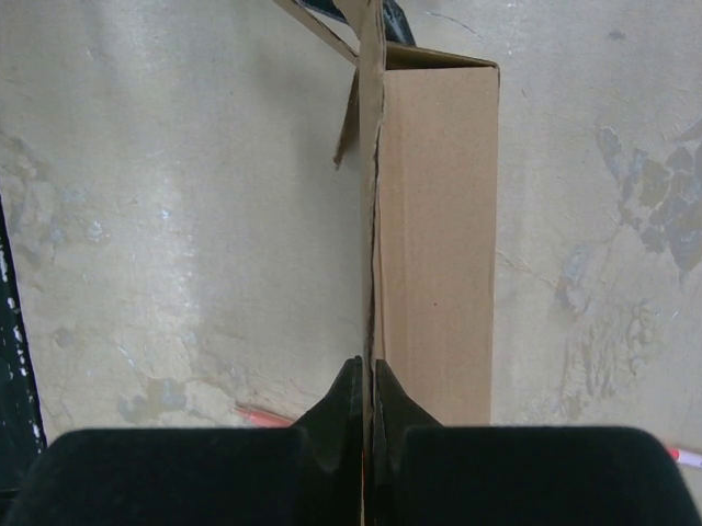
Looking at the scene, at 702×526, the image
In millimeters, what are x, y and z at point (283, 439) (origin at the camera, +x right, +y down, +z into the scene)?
(-5, 13, 36)

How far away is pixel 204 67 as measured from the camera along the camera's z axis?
0.913 feet

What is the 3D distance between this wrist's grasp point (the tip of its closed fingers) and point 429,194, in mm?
82

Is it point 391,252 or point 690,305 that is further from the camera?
point 690,305

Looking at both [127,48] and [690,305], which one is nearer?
[127,48]

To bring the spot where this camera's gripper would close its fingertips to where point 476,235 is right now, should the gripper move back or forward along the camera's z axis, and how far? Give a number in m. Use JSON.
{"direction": "forward", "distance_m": 0.057}

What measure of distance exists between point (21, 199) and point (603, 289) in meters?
0.372

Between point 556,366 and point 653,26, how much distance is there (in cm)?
22.0

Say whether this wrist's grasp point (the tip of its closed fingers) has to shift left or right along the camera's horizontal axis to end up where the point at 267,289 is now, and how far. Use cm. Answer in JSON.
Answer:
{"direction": "left", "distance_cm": 5.9}

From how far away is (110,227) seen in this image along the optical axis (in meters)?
0.299

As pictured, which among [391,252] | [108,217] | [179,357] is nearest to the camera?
[391,252]

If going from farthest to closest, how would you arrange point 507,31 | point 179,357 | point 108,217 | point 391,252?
point 179,357
point 108,217
point 507,31
point 391,252

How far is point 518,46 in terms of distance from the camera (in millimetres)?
275

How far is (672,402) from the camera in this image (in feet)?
1.075

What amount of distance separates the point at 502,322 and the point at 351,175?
0.139 m

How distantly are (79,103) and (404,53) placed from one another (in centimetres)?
19.8

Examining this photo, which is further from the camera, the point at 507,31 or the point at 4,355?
the point at 4,355

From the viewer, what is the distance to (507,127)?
0.937ft

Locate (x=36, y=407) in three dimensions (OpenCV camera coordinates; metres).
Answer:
(-0.210, 0.097, 0.325)

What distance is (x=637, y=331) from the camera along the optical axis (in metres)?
0.315

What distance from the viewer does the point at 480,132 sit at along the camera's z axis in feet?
0.635

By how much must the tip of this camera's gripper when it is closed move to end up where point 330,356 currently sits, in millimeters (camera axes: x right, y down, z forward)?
(-19, 34, 170)

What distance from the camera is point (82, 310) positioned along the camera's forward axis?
1.019 ft

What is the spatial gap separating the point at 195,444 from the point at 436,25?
0.288 m

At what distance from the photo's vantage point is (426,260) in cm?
20.7

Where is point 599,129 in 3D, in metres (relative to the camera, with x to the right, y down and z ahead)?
(0.153, -0.082, 0.286)
